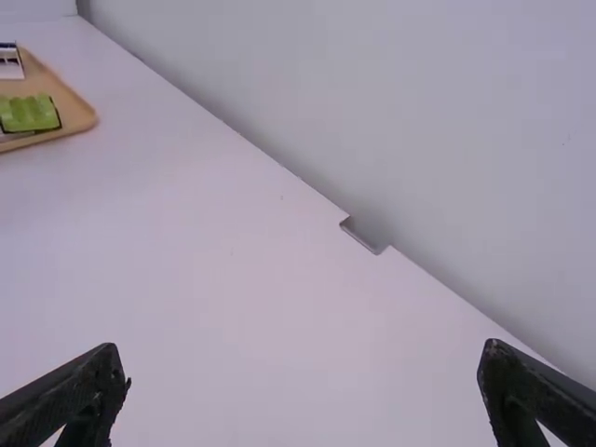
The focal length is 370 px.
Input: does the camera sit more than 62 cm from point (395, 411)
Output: No
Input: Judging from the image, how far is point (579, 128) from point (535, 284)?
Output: 17.0 cm
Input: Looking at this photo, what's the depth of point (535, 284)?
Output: 39.2 cm
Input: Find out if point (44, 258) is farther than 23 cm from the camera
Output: Yes
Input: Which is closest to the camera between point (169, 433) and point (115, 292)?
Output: Point (169, 433)
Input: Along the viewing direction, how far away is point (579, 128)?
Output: 30.7 cm
